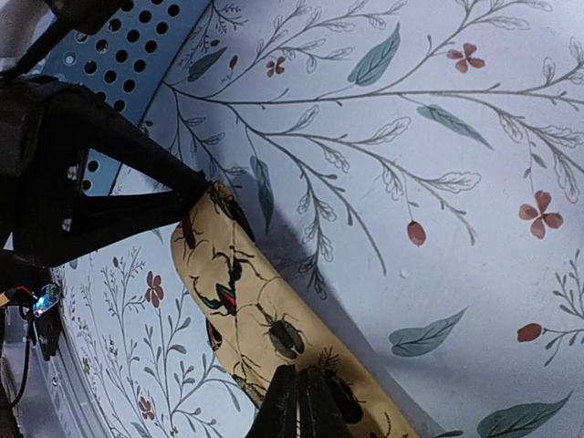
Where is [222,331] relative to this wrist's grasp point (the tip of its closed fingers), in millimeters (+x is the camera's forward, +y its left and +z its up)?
(17, 28, 9)

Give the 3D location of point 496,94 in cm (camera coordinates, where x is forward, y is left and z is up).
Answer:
(8.7, -7.0, 4.2)

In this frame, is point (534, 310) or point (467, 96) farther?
point (467, 96)

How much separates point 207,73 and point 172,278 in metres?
0.119

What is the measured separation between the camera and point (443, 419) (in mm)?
78

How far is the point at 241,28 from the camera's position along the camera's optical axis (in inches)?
6.33

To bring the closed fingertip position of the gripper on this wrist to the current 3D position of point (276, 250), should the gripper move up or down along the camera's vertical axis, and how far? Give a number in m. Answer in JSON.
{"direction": "up", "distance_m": 0.039}

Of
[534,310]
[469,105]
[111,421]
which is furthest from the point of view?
[111,421]

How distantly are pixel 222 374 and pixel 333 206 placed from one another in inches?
3.49

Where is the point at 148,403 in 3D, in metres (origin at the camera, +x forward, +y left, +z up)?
(0.149, 0.087, -0.112)

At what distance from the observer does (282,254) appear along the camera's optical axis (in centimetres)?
12.0

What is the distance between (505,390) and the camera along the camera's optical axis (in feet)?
0.231

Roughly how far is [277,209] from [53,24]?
114mm

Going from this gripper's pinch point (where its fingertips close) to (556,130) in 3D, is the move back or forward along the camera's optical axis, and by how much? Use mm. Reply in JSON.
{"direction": "back", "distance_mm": 19}

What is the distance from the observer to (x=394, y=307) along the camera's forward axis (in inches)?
3.72

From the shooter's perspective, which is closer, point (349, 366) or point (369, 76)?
point (349, 366)

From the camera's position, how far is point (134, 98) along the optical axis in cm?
18.7

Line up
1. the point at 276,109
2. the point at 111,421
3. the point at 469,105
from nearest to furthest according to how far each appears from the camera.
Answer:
1. the point at 469,105
2. the point at 276,109
3. the point at 111,421

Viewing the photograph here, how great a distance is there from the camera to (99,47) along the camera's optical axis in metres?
0.150

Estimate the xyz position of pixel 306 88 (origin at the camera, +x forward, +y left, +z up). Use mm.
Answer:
(128, -5, 56)

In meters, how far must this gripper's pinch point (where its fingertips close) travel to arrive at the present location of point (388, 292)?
0.041

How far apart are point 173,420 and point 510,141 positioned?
200mm

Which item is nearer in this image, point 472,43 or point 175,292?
point 472,43

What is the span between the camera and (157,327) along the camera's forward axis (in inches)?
5.98

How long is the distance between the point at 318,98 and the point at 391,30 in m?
0.045

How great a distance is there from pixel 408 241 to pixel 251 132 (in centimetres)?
8.5

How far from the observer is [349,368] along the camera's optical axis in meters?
0.090
